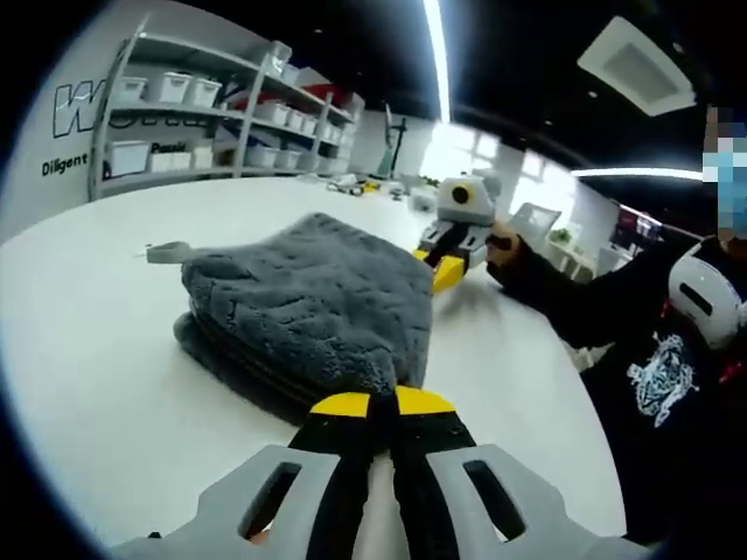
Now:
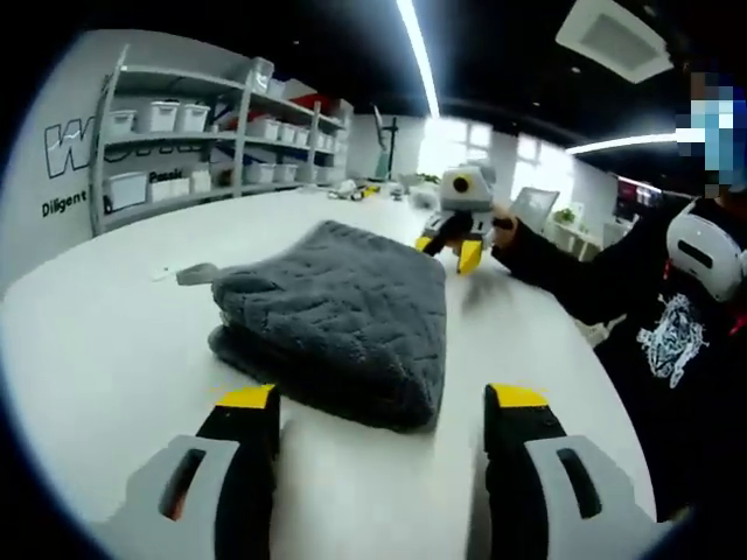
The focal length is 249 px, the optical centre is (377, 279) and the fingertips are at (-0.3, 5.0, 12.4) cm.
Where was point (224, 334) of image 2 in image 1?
[191, 322]
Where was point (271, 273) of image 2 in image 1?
[248, 261]
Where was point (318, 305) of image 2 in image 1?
[293, 302]
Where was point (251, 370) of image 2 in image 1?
[213, 366]
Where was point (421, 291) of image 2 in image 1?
[408, 300]
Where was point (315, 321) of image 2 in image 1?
[287, 320]
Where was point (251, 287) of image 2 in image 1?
[222, 273]
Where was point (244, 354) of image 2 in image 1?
[207, 347]
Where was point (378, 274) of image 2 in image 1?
[365, 277]
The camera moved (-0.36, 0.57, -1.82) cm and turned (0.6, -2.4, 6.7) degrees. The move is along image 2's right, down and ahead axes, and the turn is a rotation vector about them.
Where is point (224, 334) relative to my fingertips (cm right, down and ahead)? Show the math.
Match in image 1: (191, 322)
Lens distortion: too large to triangulate
Depth by eye ≈ 15.6 cm
Right of the camera ≈ -11.4 cm
Down from the camera ≈ 4.1 cm
From the fingertips = (right, down, depth) − fingertips = (-11.4, 4.1, 15.6) − (-0.3, 5.0, 12.4) = (-11.1, -0.9, 3.2) cm
Between the fingers? no
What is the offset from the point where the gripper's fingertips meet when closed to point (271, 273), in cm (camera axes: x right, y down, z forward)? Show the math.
Match in image 1: (248, 261)
Lens distortion: too large to triangulate
Depth by eye ≈ 16.2 cm
Right of the camera ≈ -7.4 cm
Down from the camera ≈ -0.4 cm
From the fingertips = (right, down, depth) − fingertips = (-7.4, -0.4, 16.2) − (-0.3, 5.0, 12.4) = (-7.1, -5.4, 3.8) cm
Between the fingers? no
